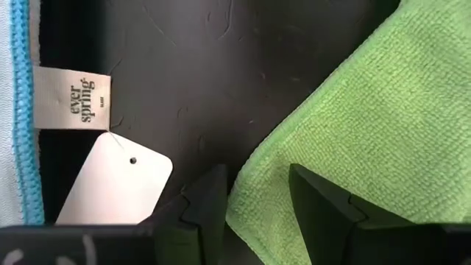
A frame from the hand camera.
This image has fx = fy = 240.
(1) In the frame, is the white tag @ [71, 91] to the right or to the left of the towel @ [377, 132]?
Solution: left
(2) which way does the towel @ [377, 132] move in the image to get to the white tag, up or down?
Solution: up
